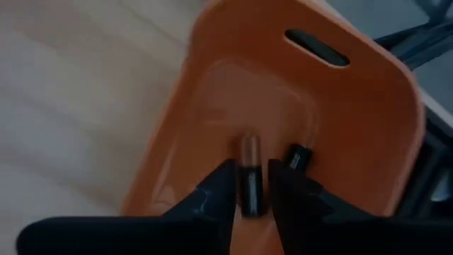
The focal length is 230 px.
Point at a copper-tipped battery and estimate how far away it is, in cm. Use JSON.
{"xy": [249, 163], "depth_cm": 13.3}
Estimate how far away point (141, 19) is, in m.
0.125
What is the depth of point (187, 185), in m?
0.136
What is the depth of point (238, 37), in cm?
11.2
